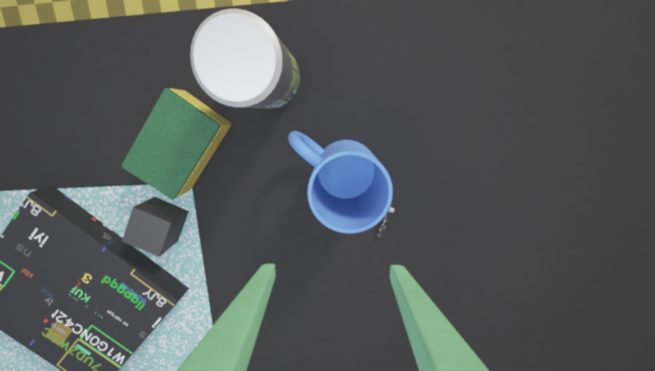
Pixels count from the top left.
From where the picture was taken, the sponge near (175, 143) is about 32.1 centimetres away.
From where the picture was taken, the can near (242, 61) is about 22.3 centimetres away.
From where the picture was taken, the box near (78, 286) is about 37.0 centimetres away.
From where the picture was taken, the mug near (344, 184) is about 36.2 centimetres away.
From where the picture was taken, the bolt near (385, 220) is about 36.8 centimetres away.
From where the picture was taken, the point at (332, 277) is about 39.4 centimetres away.
The z-distance from the camera to the point at (294, 166) is 36.3 centimetres.
